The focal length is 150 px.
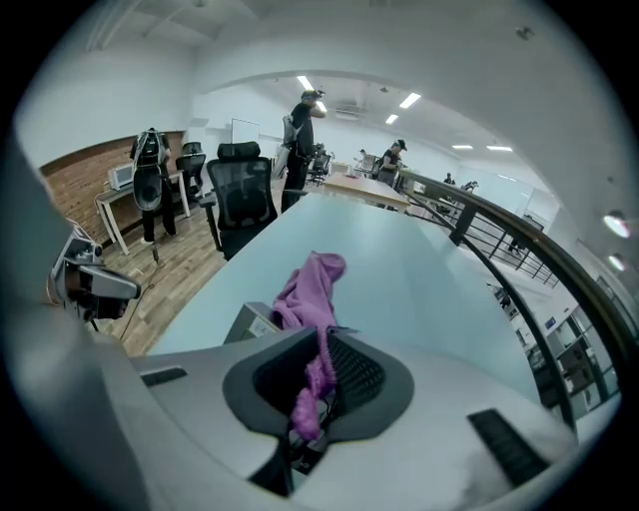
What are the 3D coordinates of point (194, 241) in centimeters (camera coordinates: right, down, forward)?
(-156.0, -13.2, 152.9)

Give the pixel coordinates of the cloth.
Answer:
[310, 289]

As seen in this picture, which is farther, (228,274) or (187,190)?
(187,190)

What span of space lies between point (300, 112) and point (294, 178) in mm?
784

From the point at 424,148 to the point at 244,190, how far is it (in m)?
6.43

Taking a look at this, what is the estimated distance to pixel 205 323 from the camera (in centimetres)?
18.9

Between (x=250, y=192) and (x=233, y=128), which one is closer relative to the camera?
(x=250, y=192)

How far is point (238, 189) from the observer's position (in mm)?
1066

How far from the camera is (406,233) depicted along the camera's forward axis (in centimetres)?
59.4

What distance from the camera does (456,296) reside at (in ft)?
1.04

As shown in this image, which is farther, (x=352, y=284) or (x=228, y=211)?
(x=228, y=211)

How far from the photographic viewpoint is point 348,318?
0.25 meters

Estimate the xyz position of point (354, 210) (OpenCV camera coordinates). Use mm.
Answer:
(169, -207, 720)

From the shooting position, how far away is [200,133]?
79.30 inches

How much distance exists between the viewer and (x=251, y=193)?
3.714 ft

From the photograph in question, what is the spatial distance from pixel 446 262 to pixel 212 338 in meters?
0.68

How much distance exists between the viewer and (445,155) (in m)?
4.10

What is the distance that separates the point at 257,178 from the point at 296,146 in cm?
76.1
